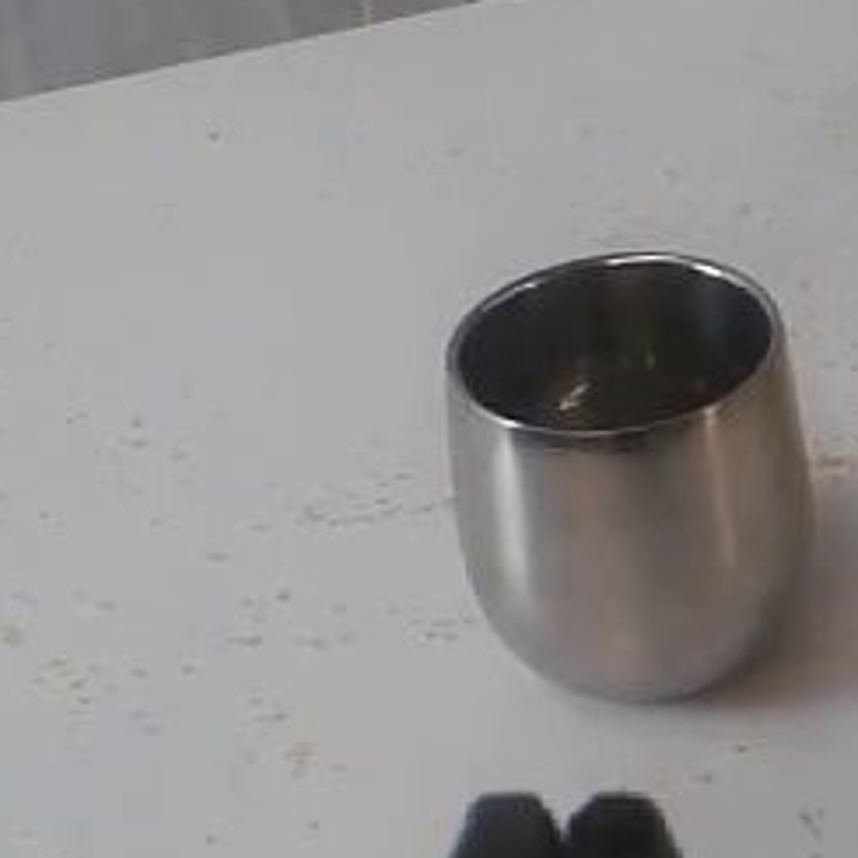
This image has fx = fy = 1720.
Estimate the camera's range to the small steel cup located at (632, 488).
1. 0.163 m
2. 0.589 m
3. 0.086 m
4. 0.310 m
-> 4. 0.310 m
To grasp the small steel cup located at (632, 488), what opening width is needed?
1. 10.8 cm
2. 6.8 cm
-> 2. 6.8 cm
